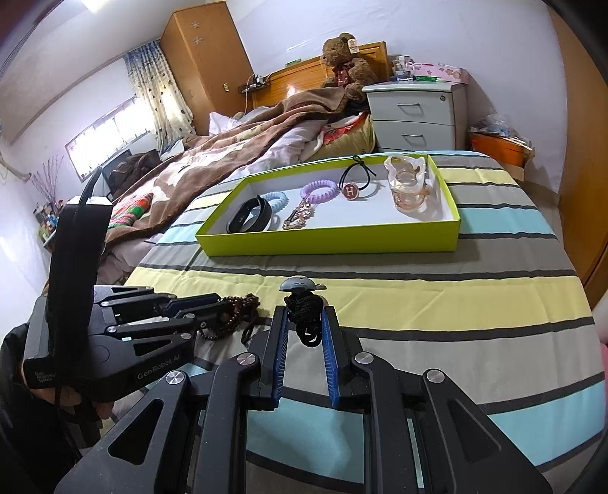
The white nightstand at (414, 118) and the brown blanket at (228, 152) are 85.3 centimetres apart.
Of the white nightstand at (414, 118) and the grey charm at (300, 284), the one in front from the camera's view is the grey charm.
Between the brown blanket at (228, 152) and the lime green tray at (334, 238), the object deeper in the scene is the brown blanket.
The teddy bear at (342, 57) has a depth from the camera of 86.9 centimetres.
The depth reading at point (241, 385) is 6.5 centimetres.
